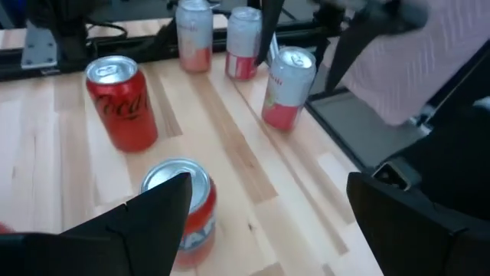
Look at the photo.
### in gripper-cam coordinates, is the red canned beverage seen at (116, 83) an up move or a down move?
Up, as the camera sees it.

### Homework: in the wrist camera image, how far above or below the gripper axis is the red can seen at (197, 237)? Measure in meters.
You need 0.099 metres down.

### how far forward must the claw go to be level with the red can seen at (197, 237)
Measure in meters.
Estimated 0.079 metres.

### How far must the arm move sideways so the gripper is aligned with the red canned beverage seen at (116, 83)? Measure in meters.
0.160 metres to the left or so.

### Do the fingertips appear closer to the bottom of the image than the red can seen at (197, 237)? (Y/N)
N.

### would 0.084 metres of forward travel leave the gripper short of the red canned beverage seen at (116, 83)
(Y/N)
Y

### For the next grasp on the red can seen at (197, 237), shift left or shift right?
left

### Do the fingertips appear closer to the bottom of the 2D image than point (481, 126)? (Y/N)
Y.

